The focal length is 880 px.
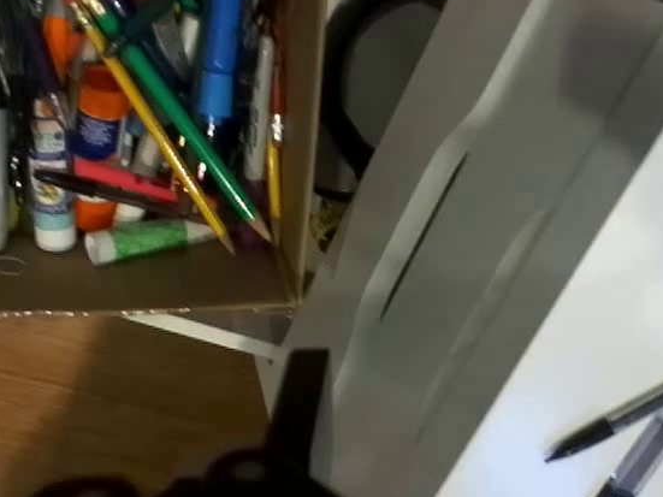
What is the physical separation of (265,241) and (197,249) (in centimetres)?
4.2

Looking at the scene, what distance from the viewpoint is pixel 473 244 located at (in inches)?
16.73

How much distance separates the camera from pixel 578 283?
0.327 meters

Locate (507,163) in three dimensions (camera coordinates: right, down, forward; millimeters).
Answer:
(86, -42, 428)

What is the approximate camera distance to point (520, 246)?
1.245 feet

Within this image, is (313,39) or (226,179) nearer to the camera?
(313,39)

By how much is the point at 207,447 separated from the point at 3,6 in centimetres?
87.9

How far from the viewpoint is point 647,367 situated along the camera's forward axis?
1.161 ft

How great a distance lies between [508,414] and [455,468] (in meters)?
0.032

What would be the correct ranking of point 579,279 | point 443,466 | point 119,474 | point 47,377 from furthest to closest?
1. point 119,474
2. point 47,377
3. point 443,466
4. point 579,279

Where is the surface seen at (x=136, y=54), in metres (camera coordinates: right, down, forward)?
(-0.100, -0.101, 0.475)

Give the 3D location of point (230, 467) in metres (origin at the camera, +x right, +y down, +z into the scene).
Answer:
(-0.013, 0.028, 0.115)

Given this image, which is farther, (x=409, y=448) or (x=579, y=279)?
(x=409, y=448)

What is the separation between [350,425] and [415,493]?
0.094 m

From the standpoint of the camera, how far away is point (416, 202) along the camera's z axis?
0.493 m

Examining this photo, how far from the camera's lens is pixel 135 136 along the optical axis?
0.531m

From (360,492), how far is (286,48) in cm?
24.4

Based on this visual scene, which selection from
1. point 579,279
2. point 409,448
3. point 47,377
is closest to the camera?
point 579,279

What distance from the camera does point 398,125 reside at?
54.5 centimetres

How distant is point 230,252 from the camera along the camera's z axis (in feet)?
1.828

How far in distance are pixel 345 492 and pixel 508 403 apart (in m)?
0.124

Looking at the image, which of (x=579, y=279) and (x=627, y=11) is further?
(x=627, y=11)

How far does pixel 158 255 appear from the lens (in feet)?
1.804
